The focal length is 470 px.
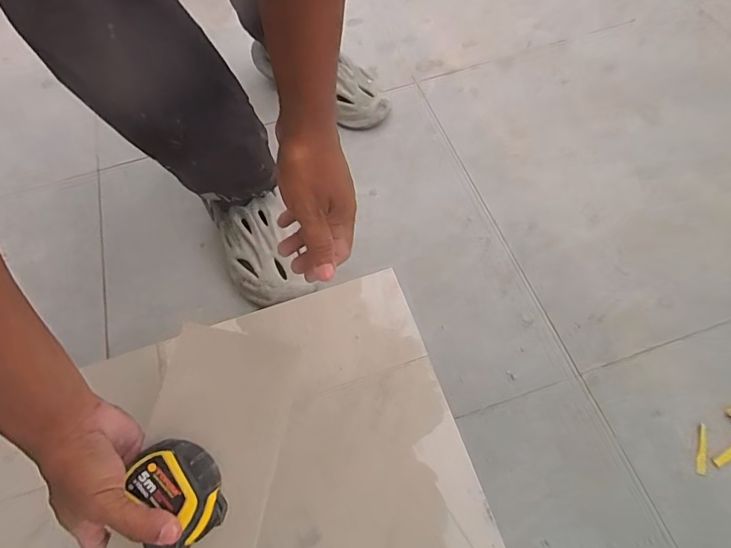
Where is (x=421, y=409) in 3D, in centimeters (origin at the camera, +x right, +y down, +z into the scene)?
(6.1, 14.6, 50.9)

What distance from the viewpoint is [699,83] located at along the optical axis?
922mm

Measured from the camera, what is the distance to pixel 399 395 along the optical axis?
1.699ft

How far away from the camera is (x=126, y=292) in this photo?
0.723 metres

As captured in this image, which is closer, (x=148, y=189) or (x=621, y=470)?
(x=621, y=470)

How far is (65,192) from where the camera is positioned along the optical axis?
0.841m

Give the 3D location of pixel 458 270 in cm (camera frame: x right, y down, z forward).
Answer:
(13.7, -0.5, 69.4)

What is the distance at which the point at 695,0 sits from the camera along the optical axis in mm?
991

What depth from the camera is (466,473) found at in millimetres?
476

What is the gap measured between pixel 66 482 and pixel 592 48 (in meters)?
1.030

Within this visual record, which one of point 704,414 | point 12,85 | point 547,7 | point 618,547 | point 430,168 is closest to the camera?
point 618,547

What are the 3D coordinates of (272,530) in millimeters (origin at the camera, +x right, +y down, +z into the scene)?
(-91, 253, 465)

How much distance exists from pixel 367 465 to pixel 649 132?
71.1cm

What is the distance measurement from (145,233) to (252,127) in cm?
27.1

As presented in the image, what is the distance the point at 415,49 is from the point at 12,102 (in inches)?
36.70

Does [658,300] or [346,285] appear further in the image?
[658,300]

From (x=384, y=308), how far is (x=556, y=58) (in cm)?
65.6

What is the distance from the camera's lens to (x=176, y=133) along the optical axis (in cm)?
49.3

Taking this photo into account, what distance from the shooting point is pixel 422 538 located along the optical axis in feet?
1.500

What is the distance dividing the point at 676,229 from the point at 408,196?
1.352ft

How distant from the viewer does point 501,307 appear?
665 mm

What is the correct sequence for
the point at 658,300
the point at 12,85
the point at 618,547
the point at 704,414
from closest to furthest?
1. the point at 618,547
2. the point at 704,414
3. the point at 658,300
4. the point at 12,85
